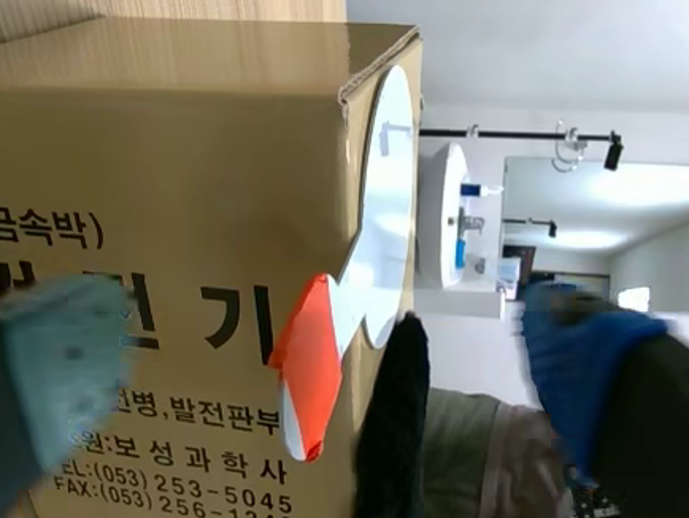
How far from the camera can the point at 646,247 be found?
243.2 centimetres

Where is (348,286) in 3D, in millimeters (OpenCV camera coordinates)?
(1, 5, 119)

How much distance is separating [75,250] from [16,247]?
0.015 metres

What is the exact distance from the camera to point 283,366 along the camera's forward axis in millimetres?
87

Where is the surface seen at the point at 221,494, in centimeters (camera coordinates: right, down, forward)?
(-3.2, 6.1, 16.0)

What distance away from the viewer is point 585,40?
1839 millimetres

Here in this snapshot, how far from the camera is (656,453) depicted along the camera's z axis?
82 millimetres

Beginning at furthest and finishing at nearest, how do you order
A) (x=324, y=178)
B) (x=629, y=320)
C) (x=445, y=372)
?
(x=445, y=372) → (x=324, y=178) → (x=629, y=320)

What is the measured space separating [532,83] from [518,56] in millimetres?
200

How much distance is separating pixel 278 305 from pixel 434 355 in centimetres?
232.6

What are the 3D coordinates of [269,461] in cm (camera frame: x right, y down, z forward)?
(-1.8, 4.9, 15.0)

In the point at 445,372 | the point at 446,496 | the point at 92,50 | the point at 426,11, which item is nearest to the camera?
the point at 92,50

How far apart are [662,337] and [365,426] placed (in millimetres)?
81

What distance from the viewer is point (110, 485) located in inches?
6.68

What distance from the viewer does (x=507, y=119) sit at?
94.67 inches

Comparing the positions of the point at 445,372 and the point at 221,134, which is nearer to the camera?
the point at 221,134

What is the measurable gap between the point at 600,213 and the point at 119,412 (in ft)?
8.605

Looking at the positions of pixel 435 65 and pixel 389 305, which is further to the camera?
pixel 435 65

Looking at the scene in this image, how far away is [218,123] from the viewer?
11.5 cm

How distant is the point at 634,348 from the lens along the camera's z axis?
90 mm

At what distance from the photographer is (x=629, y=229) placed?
2.512m

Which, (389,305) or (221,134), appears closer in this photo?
(221,134)
